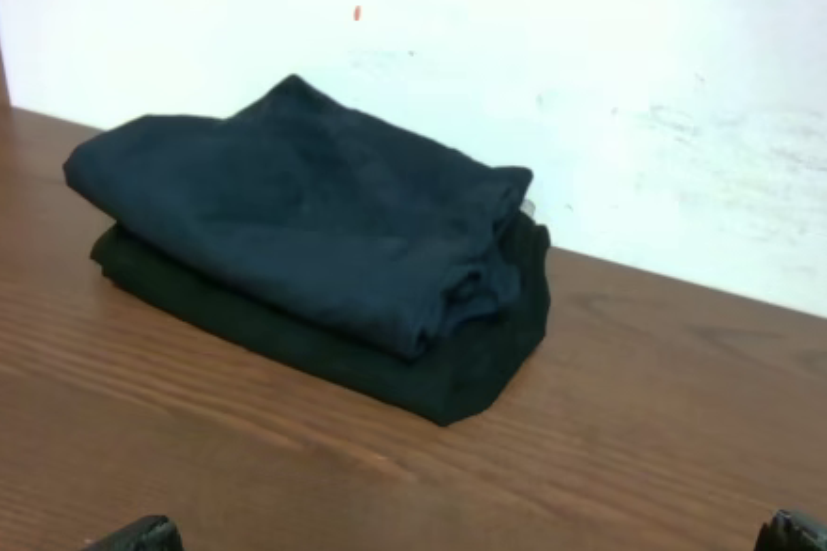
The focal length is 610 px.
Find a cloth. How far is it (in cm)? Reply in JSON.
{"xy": [314, 205], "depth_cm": 43.1}
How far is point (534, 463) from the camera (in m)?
0.356
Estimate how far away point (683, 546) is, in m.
0.328
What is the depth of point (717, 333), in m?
0.543
